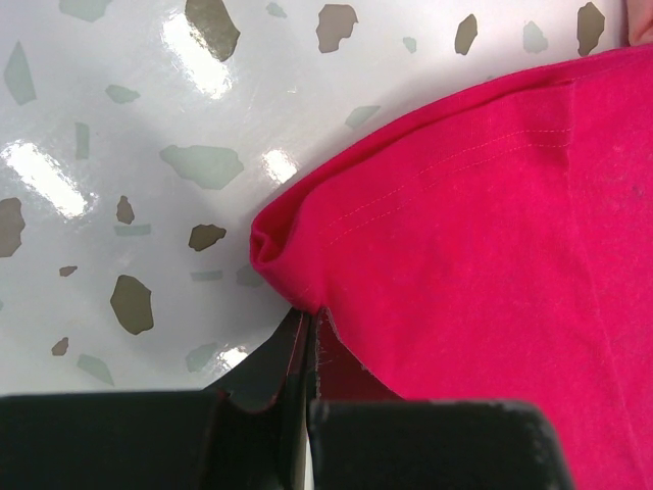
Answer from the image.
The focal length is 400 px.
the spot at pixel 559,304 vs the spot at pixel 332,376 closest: spot at pixel 332,376
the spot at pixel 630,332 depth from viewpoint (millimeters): 213
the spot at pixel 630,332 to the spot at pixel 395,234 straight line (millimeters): 159
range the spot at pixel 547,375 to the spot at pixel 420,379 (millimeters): 74
